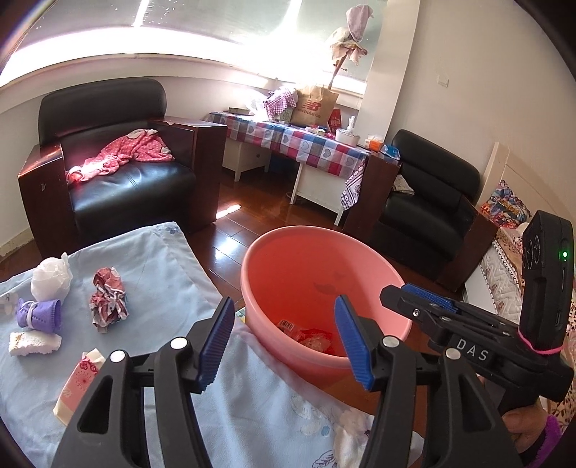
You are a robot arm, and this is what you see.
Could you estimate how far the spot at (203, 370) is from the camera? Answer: 0.064m.
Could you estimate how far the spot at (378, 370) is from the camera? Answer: 0.061m.
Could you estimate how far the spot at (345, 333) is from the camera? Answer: 0.091m.
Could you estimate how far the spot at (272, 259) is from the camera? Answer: 0.311m.
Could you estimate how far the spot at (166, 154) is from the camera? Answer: 0.876m.
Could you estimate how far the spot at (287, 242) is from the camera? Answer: 0.323m.
